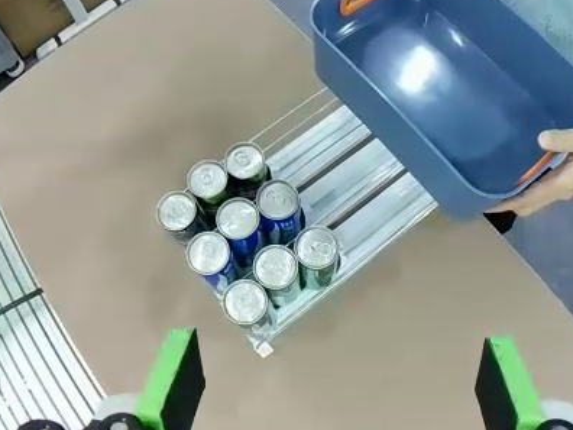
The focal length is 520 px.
* **the surface at (10,15) camera range (meters):** 1.717
* **Distance (the surface at (10,15), the surface at (31,367)) (meters):** 1.484
* **the surface at (31,161) depth estimate (meters):** 0.822
